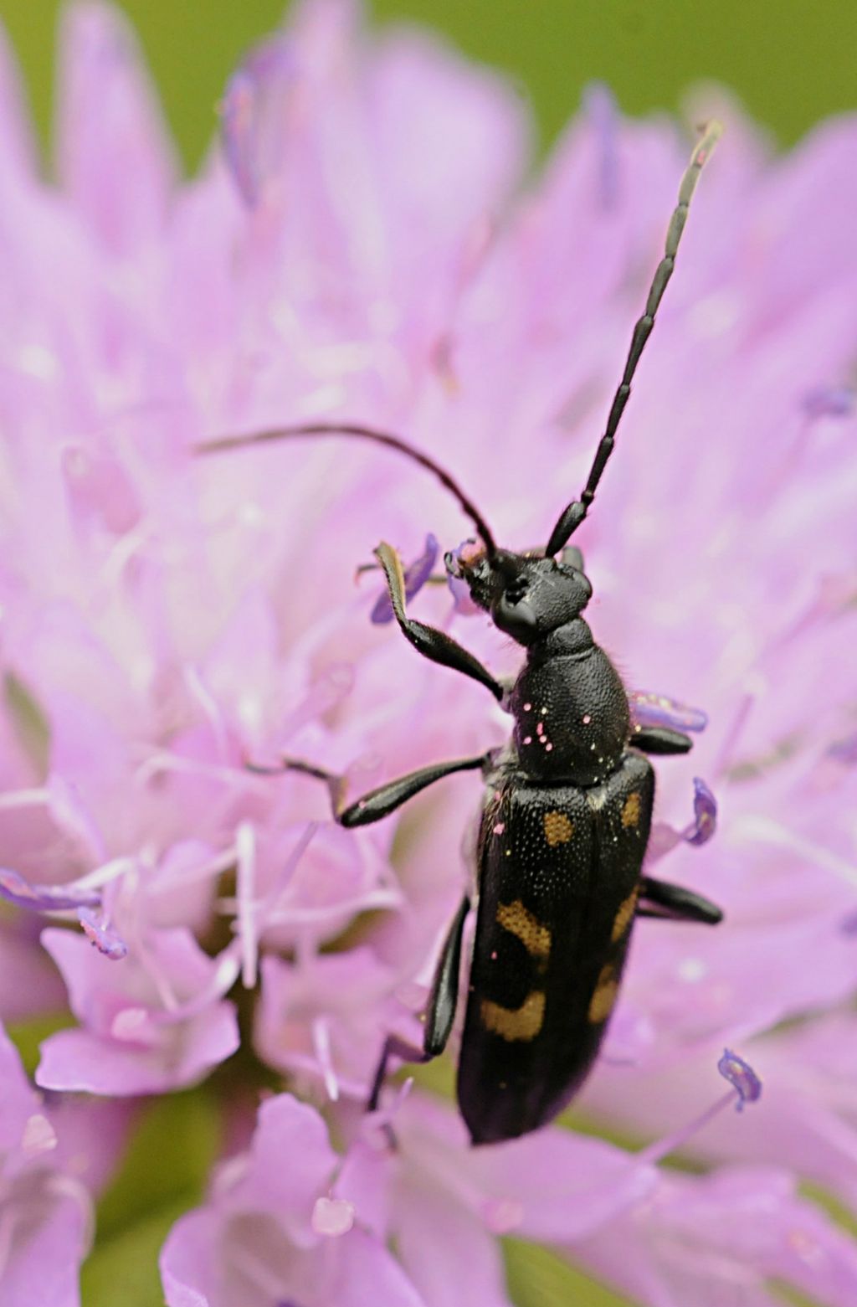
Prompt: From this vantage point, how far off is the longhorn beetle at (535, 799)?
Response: 3.9 centimeters

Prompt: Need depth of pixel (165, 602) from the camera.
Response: 4.3 centimeters

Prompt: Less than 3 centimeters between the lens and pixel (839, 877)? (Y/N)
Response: N

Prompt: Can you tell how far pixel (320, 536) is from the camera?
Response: 4.5 centimeters

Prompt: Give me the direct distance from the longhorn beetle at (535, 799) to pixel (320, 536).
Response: 0.7 centimeters

